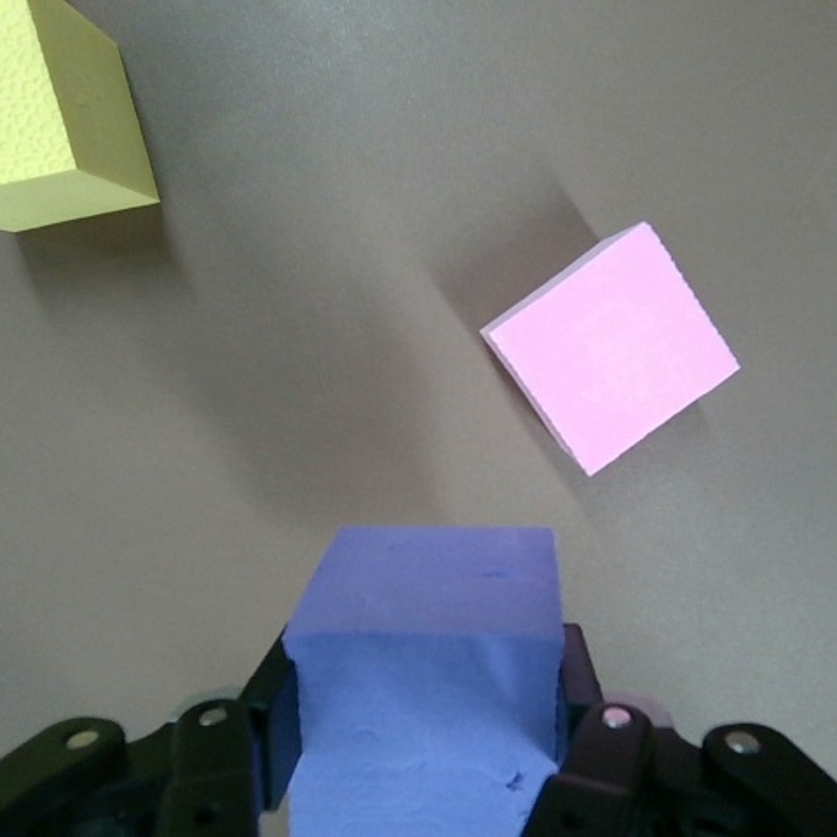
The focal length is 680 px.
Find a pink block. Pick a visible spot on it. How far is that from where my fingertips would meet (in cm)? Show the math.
Where the fingertips would meet: at (432, 681), depth ≈ 16.4 cm
Pink block: at (614, 347), depth ≈ 22.4 cm
Forward = object depth - fingertip depth = 22.4 - 16.4 = 6.0 cm
Right of the fingertips ≈ 5.7 cm
Down from the fingertips ≈ -8.8 cm
Total distance = √(forward² + right² + down²) = √(6.0² + 5.7² + (-8.8)²) = 12.1 cm
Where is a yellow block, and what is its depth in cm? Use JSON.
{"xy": [25, 129], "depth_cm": 20.5}
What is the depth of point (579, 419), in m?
0.227
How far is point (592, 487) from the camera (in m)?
0.291
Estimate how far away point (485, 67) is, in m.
0.264
